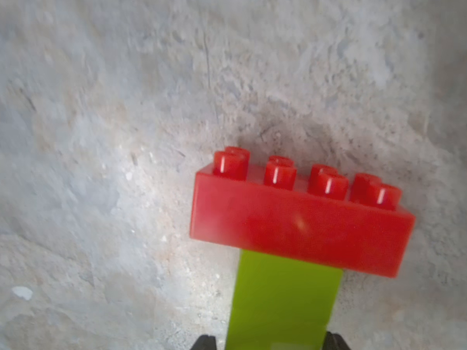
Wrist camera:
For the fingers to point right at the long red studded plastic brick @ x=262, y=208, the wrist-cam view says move up.
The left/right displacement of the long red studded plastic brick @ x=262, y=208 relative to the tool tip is 0.1 inches to the left.
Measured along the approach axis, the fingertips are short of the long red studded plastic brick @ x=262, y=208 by 0.2 inches.
